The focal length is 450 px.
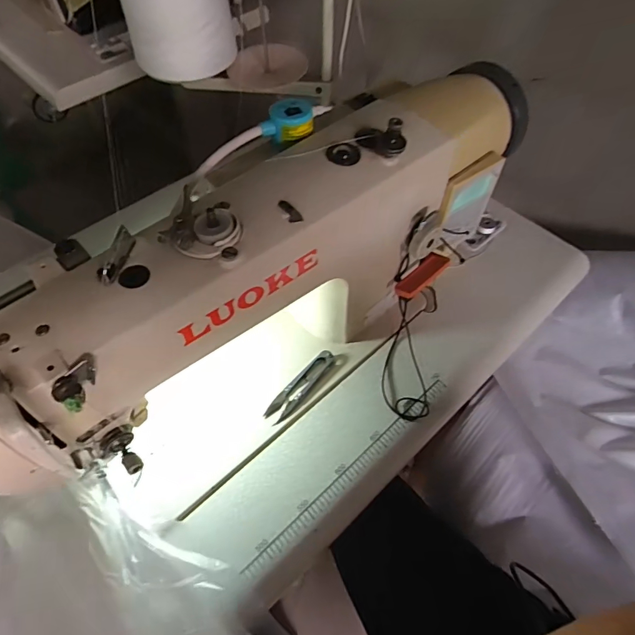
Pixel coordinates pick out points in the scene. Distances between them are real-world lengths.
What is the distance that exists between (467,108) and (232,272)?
0.30m

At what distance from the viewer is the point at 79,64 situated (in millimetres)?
931

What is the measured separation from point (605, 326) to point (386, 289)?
19.10 inches

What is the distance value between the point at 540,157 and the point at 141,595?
96.4 centimetres

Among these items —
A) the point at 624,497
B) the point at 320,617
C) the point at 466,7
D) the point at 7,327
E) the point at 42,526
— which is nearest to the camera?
the point at 7,327

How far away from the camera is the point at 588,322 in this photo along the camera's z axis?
2.563 feet

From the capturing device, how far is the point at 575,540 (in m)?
0.63

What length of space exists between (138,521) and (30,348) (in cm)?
20.6

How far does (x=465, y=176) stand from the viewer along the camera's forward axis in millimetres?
457

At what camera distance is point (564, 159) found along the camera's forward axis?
87.7cm

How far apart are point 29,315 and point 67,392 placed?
6.3cm

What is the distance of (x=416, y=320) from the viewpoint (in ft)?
1.80

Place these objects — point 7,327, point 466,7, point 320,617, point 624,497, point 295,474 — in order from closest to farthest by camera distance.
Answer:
1. point 7,327
2. point 295,474
3. point 624,497
4. point 466,7
5. point 320,617

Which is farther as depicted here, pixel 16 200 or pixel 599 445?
pixel 16 200

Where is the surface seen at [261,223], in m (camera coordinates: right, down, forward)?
(-0.042, -0.071, 0.338)

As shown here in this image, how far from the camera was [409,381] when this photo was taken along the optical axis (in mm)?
508

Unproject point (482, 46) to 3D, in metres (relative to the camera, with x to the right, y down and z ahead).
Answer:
(0.272, -0.446, 0.738)

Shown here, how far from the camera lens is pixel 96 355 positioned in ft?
0.93

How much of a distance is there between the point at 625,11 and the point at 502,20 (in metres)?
0.19

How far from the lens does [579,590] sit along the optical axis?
0.62 metres

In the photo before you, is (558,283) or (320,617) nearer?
(558,283)

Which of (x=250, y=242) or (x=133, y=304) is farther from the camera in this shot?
(x=250, y=242)

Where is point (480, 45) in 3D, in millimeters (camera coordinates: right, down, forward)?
(268, -446, 738)
